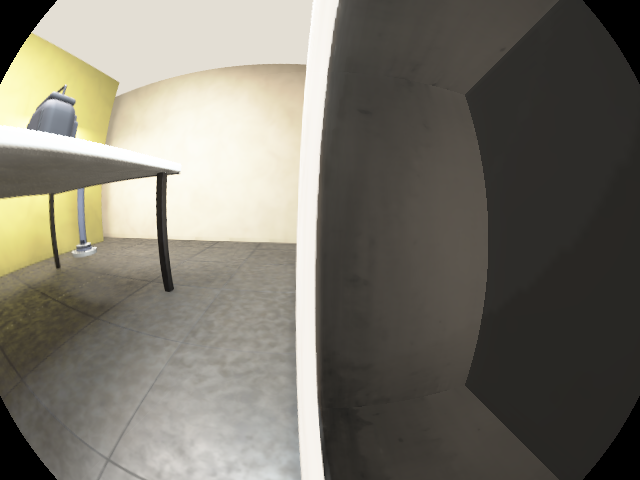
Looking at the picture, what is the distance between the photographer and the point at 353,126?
0.761 feet

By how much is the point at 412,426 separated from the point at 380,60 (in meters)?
0.262

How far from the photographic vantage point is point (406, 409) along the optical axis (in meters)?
0.089

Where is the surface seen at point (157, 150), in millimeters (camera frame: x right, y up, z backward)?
(-2254, 1242, -2192)

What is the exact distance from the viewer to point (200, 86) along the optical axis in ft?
6.872

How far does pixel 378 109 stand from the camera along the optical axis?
0.151 meters

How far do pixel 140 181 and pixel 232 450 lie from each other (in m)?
3.340

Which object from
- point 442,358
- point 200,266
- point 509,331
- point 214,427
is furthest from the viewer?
point 200,266

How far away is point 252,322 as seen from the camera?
2.850 ft

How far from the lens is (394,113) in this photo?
0.123m

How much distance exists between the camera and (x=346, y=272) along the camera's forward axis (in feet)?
0.853

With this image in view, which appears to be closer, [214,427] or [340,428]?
[340,428]

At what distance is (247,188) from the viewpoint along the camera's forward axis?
2.450 metres

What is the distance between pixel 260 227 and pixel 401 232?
2557 millimetres

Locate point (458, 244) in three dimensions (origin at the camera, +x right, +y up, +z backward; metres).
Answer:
(0.054, -0.002, -0.072)

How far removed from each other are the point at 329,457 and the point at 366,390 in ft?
1.107

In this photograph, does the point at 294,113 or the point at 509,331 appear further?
the point at 294,113

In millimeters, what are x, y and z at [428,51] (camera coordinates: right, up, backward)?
(57, 99, -71)

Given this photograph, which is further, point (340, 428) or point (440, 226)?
point (340, 428)

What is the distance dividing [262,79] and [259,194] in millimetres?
1580

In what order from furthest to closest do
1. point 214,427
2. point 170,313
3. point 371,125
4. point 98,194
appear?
point 98,194 > point 170,313 > point 214,427 > point 371,125

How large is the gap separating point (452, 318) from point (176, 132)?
3.262 meters

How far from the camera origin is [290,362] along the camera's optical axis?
64.1cm
